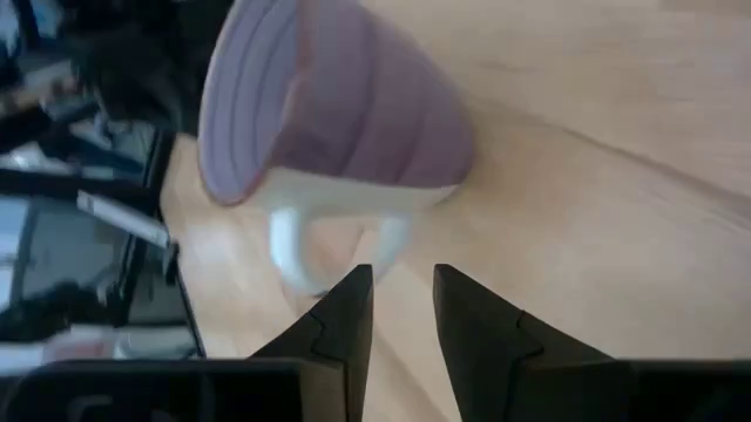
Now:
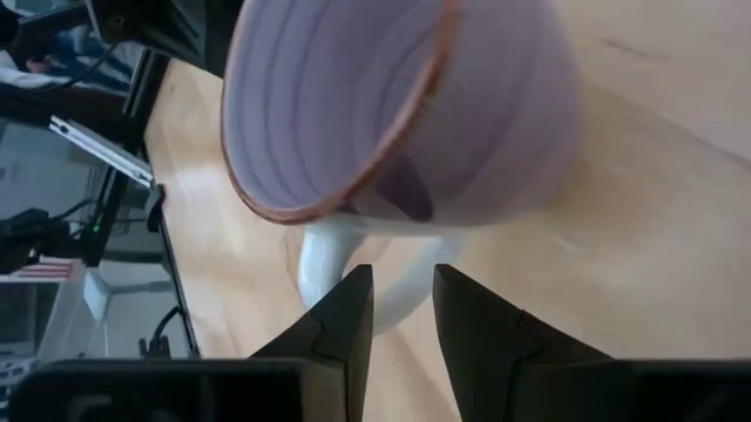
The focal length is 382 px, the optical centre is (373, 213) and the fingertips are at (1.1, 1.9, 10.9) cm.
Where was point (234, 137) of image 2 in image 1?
[206, 152]
